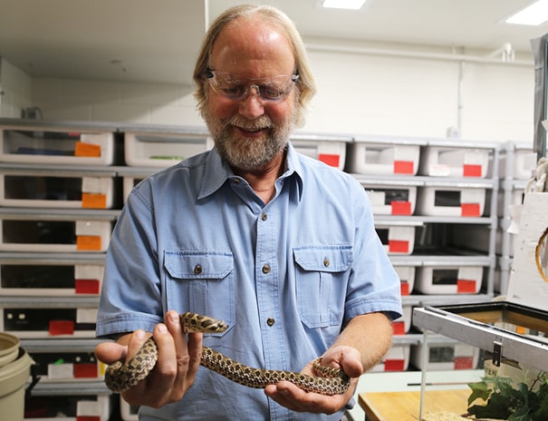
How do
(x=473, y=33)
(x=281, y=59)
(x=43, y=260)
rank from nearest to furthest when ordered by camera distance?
(x=281, y=59), (x=43, y=260), (x=473, y=33)

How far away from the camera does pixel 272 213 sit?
127cm

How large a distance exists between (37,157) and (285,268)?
2.36 m

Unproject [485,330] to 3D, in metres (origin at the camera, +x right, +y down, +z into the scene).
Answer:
(0.55, 0.31, 1.16)

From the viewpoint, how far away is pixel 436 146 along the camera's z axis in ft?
11.1

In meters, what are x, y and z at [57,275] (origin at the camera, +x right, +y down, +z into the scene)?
(-1.50, 0.45, 3.05)

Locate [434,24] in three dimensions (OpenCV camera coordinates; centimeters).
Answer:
(136, -157, 375)

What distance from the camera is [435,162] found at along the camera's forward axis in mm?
3398

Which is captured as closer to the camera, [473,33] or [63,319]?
[63,319]

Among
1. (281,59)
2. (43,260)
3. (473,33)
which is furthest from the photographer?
(473,33)

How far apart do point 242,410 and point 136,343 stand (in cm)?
39

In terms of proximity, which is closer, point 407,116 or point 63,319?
point 63,319

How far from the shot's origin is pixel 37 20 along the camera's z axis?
211 centimetres

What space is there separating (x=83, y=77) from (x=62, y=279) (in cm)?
165

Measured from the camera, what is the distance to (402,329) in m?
3.40

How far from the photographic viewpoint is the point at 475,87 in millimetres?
4297

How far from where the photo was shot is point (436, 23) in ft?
12.1

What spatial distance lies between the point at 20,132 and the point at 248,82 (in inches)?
94.7

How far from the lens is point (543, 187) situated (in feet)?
4.86

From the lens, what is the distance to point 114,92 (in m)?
3.74

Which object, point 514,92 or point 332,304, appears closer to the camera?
point 332,304

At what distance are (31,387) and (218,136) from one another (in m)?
2.09

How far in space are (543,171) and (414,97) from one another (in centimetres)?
293
